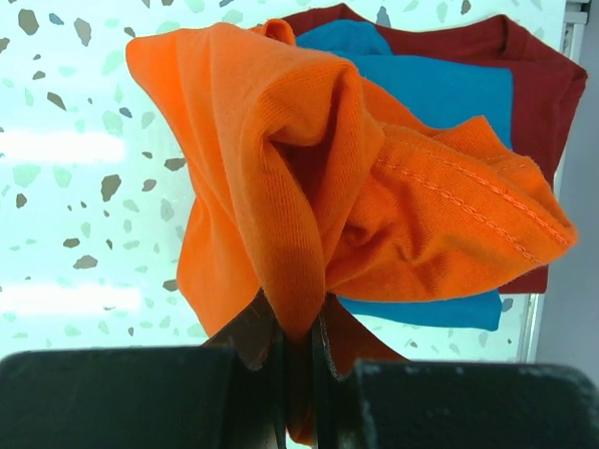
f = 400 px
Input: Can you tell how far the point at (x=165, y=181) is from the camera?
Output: ~339 mm
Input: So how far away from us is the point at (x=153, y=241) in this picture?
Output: ~346 mm
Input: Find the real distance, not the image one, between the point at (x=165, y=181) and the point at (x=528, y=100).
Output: ~318 mm
